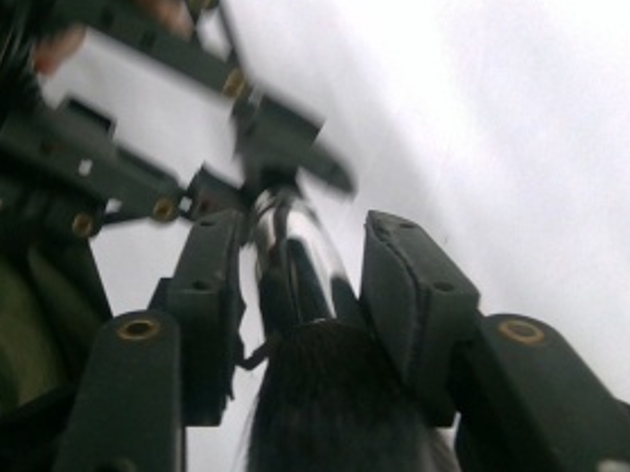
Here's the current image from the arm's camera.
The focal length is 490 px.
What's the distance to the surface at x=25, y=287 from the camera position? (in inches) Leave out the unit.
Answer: 13.6
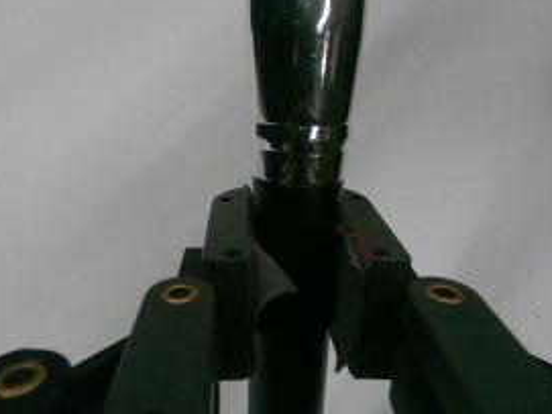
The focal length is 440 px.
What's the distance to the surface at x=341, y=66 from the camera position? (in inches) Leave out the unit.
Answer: 3.1
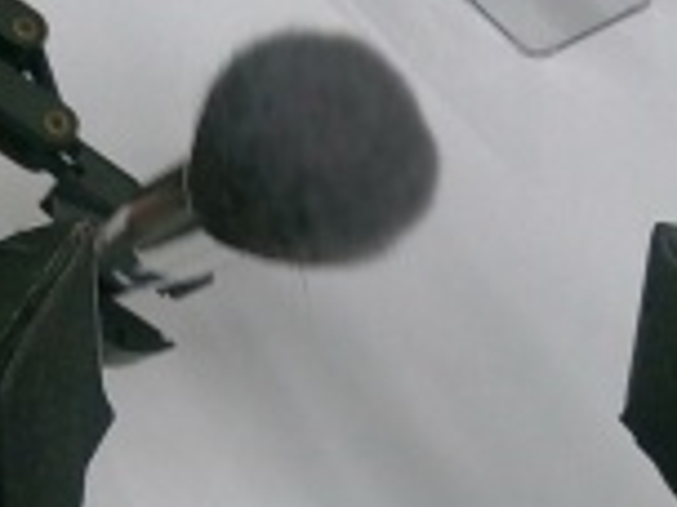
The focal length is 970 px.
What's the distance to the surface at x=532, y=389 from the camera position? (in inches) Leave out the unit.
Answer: 11.3
